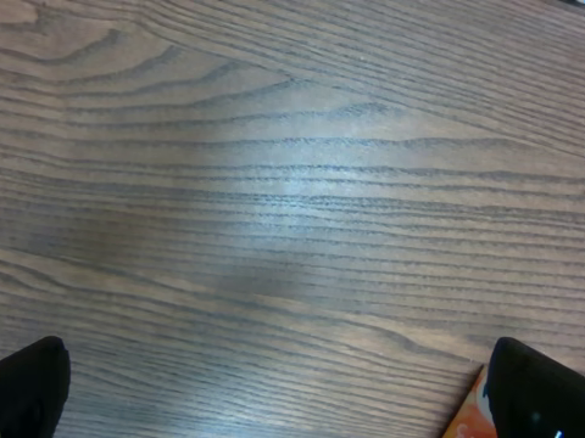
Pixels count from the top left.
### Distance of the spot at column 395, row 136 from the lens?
Roughly 9 inches.

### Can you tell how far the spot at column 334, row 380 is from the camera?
Roughly 9 inches.

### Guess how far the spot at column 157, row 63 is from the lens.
Roughly 8 inches.

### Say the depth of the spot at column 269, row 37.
Roughly 8 inches.

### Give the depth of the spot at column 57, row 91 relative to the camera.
Roughly 8 inches.

